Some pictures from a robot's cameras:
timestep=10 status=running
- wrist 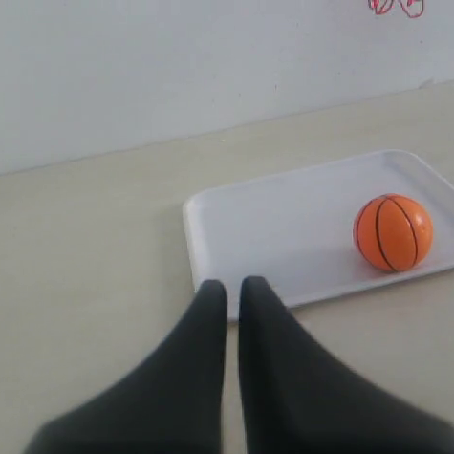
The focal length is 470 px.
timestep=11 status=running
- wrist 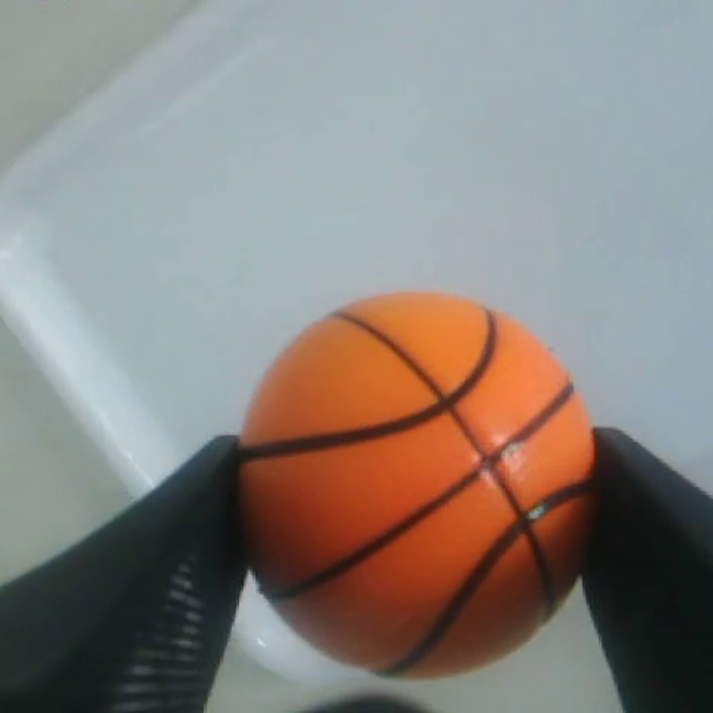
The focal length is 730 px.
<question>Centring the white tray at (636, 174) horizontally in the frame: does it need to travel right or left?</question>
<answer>left</answer>
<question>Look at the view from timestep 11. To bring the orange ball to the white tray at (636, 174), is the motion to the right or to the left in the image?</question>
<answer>right</answer>
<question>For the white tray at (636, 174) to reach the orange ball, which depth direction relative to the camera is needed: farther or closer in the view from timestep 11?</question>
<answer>closer</answer>
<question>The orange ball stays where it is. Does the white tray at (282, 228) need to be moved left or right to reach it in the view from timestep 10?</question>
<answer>right</answer>
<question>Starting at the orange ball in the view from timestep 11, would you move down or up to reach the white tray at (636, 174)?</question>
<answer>up</answer>
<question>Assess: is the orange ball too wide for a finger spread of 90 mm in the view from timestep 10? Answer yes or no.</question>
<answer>No.</answer>
